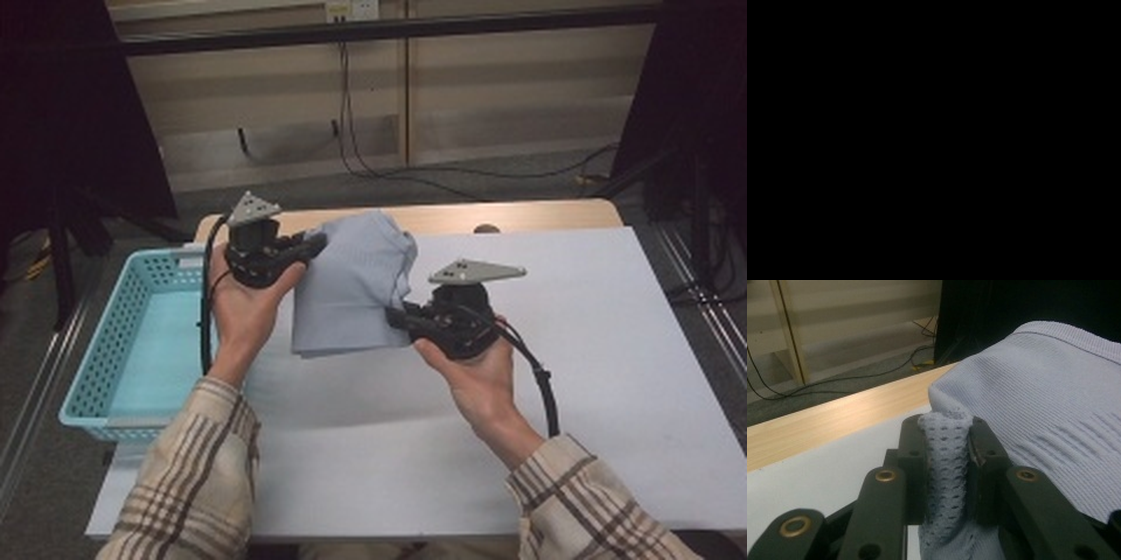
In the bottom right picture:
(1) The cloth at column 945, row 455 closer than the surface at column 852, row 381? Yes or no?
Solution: yes
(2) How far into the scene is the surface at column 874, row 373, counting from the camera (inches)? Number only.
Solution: 62.5
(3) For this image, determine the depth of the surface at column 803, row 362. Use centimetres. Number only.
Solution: 131.5
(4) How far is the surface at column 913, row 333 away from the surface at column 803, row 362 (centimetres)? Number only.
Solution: 98.7
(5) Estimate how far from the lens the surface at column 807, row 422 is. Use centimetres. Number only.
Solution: 35.8
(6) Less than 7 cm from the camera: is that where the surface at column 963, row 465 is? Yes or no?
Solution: no
